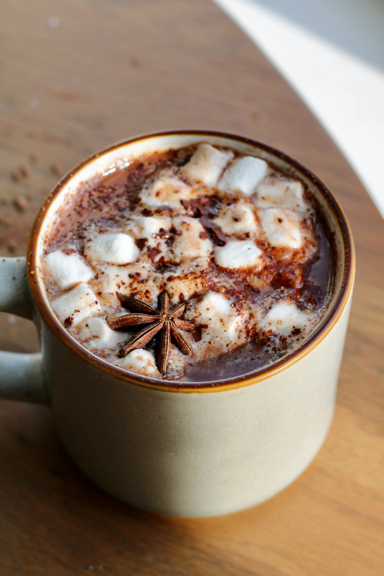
To fit around the star anise pod @ (153, 327), the fingers should spread 0.9 inches.
In real life, the mini marshmallow @ (112, 249) is about 0.6 inches long.
Measured across, the brown glazed rim @ (218, 383) comes to 3.1 inches.
The width across the hot chocolate @ (189, 264) works out to 3.1 inches.
Between the hot chocolate @ (189, 264) and the brown glazed rim @ (218, 383), the one more in the foreground is the brown glazed rim.
